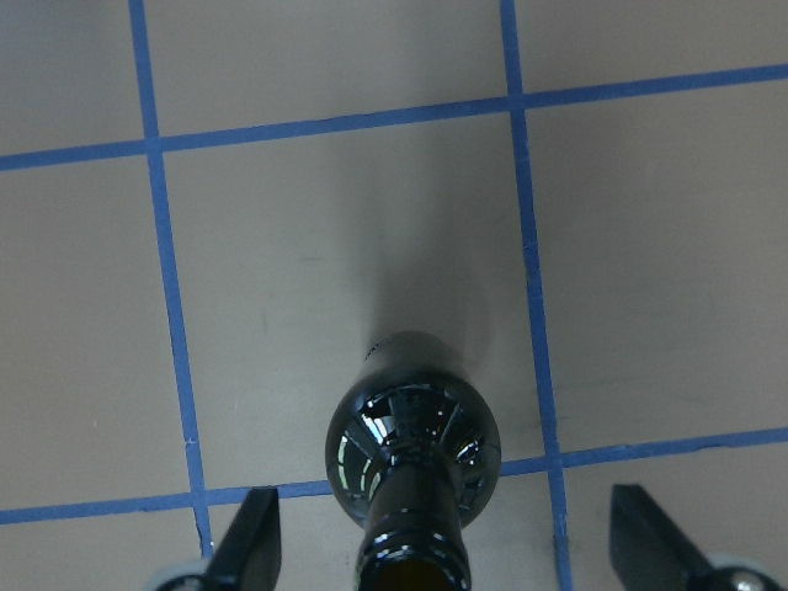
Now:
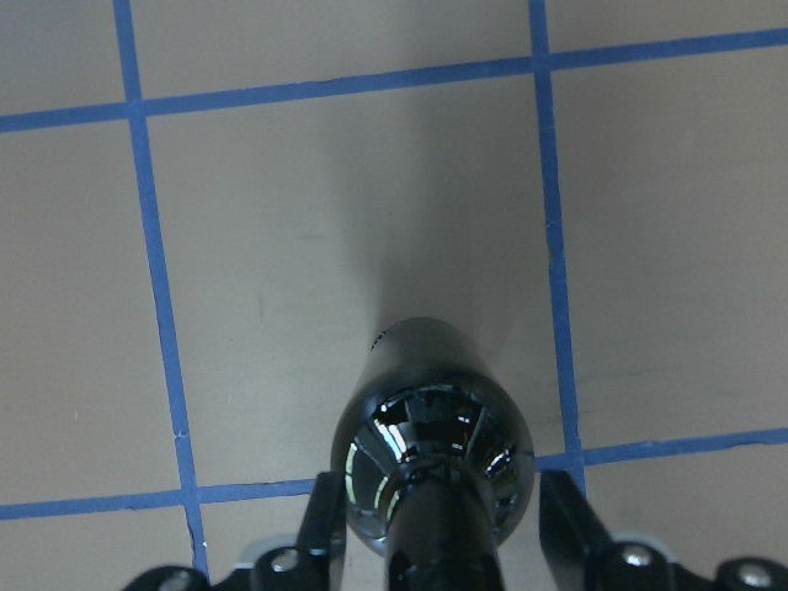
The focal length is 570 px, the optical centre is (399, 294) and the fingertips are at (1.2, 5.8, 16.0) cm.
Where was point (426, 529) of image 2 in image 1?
[400, 502]
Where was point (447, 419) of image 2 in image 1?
[425, 412]
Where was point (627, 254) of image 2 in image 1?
[597, 272]
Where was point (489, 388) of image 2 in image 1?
[463, 388]
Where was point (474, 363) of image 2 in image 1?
[453, 368]
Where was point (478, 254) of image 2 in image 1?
[462, 273]
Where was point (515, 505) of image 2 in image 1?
[482, 488]
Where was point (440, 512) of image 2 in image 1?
[413, 488]
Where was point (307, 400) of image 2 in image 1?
[307, 408]
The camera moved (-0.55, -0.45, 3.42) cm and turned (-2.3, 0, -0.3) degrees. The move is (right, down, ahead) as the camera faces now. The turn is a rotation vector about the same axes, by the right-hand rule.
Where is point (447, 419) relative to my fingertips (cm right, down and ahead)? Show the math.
Match in image 1: (425, 412)
Lens distortion: small
Corrected for the turn = (425, 412) rotated by (2.3, 0, 0.3) degrees = (424, 388)
Parallax in y = 388 - 419 = -31 px
Pixels from centre = 388 - 294 = 94 px
Depth = (focal length · move down - pixels from centre · move ahead) / parallax = (570 · (-0.45) - 94 · 3.42) / (-31) = (-256.5 - 321.48) / (-31) = -577.98 / (-31) = 18.6 cm
Right of the camera = (x - centre x) · depth / focal length = (447 - 399) · 18.6 / 570 = 1.6 cm
Down from the camera = (y - centre y) · depth / focal length = (419 - 294) · 18.6 / 570 = 4.1 cm
From the fingertips = (right, down, depth) - fingertips = (1.6, 4.1, 18.6) - (1.2, 5.8, 16.0) = (0.4, -1.7, 2.6) cm
Between the fingers? no
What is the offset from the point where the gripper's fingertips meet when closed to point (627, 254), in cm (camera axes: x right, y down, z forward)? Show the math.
Match in image 1: (597, 272)
Lens distortion: small
Corrected for the turn = (597, 272) rotated by (2.3, 0, 0.3) degrees = (598, 250)
Parallax in x = 598 - 627 = -29 px
Pixels from centre = 598 - 399 = 199 px
Depth = (focal length · move right - pixels from centre · move ahead) / parallax = (570 · (-0.55) - 199 · 3.42) / (-29) = (-313.5 - 680.58) / (-29) = -994.08 / (-29) = 34.3 cm
Right of the camera = (x - centre x) · depth / focal length = (627 - 399) · 34.3 / 570 = 13.7 cm
Down from the camera = (y - centre y) · depth / focal length = (254 - 294) · 34.3 / 570 = -2.4 cm
From the fingertips = (right, down, depth) - fingertips = (13.7, -2.4, 34.3) - (1.2, 5.8, 16.0) = (12.5, -8.2, 18.3) cm
Between the fingers? no
